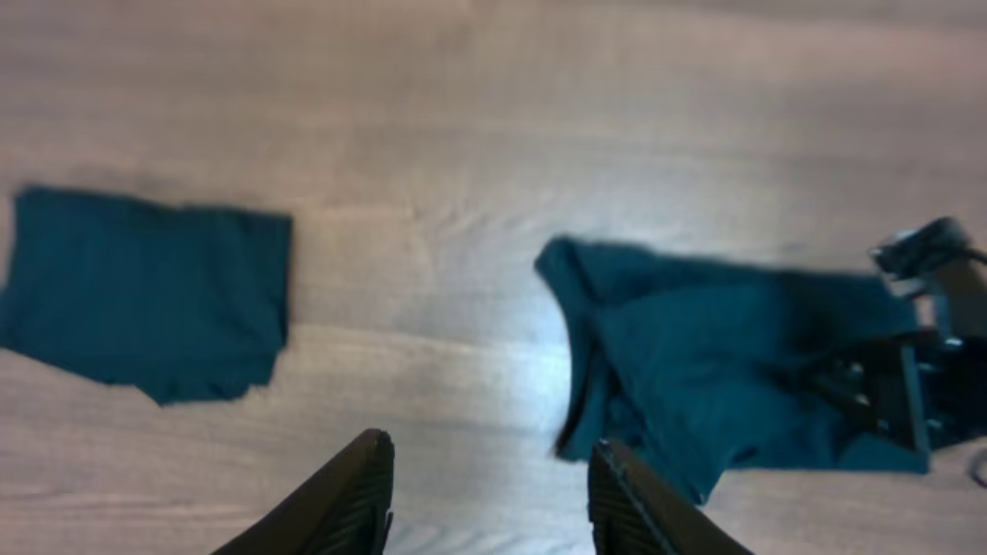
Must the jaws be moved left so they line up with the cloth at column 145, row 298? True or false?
true
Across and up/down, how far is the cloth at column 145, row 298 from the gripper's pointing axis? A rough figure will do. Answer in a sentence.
It's 290 mm to the left and 124 mm down.
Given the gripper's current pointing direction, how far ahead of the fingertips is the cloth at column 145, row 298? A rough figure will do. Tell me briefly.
Roughly 291 mm.
